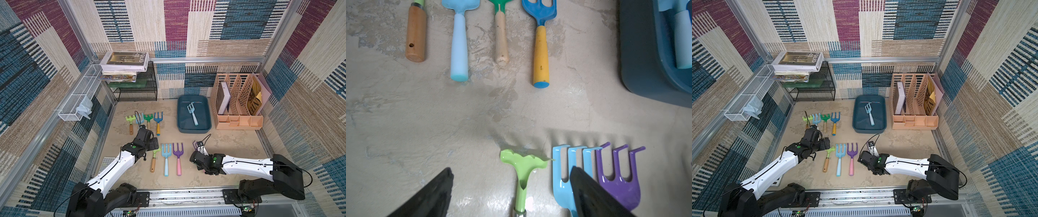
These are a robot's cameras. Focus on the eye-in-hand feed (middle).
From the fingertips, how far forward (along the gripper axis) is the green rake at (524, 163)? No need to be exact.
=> about 0.06 m
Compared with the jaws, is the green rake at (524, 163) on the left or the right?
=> right
